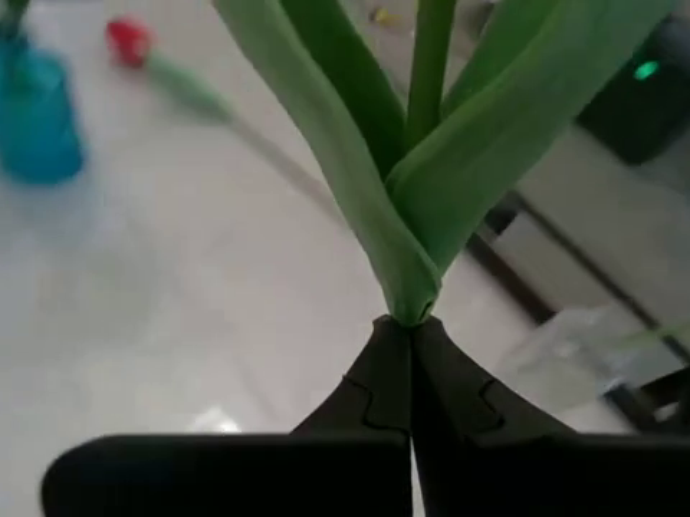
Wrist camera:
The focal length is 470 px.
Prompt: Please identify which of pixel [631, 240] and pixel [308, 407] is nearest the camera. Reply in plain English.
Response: Weighing pixel [631, 240] against pixel [308, 407] for camera distance, the nearer is pixel [308, 407].

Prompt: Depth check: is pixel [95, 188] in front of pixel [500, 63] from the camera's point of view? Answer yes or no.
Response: no

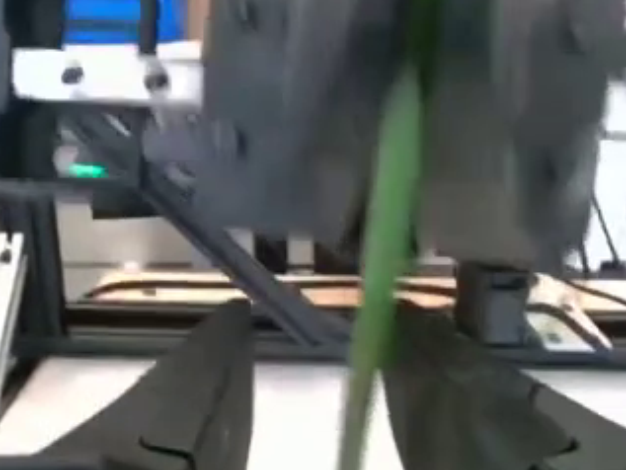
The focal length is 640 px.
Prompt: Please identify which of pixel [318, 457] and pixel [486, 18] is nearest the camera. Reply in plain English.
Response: Weighing pixel [318, 457] against pixel [486, 18] for camera distance, the nearer is pixel [486, 18].

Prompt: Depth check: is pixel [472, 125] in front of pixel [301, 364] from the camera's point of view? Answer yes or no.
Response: yes

